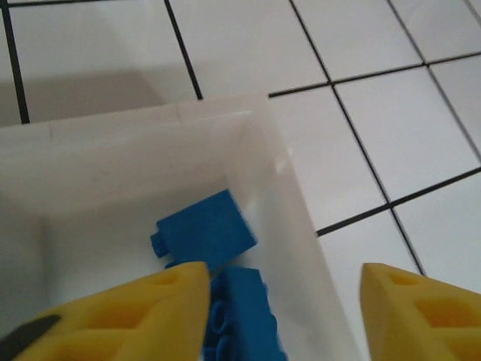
How far forward is the blue lego seen at (210, 232), measured from the fingertips along where the gripper points?
A: 3.0 cm B: 8.9 cm C: 6.2 cm D: 4.3 cm
Answer: C: 6.2 cm
fingers to the white bin seen at (88, 183) how far
A: 21.8 cm B: 11.5 cm C: 6.1 cm D: 3.2 cm
Answer: B: 11.5 cm
aim check on the blue lego seen at (210, 232), tolerance 2.2 cm
A: No B: Yes
Answer: A: No
